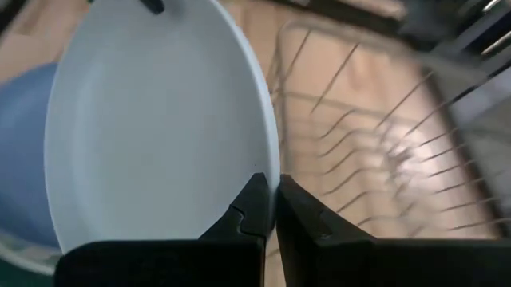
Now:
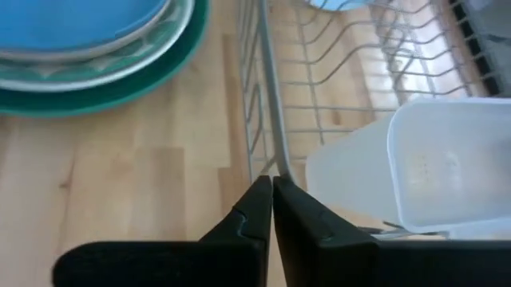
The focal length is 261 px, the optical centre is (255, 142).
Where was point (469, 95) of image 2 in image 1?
hidden
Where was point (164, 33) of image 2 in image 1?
hidden
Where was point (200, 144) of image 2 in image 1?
out of view
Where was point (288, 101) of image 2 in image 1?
hidden
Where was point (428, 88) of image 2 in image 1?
hidden
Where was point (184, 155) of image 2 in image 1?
out of view
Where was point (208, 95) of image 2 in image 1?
hidden
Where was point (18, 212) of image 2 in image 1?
out of view
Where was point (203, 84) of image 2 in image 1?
hidden
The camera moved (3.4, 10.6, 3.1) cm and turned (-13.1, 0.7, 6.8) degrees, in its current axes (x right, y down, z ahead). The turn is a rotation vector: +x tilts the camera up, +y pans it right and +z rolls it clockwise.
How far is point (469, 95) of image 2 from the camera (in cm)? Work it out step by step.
Same point in image 1: hidden, so can't triangulate
Depth by eye ≈ 37.2 cm
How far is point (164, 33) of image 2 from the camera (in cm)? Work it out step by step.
Same point in image 1: hidden, so can't triangulate
Depth by eye ≈ 22.6 cm
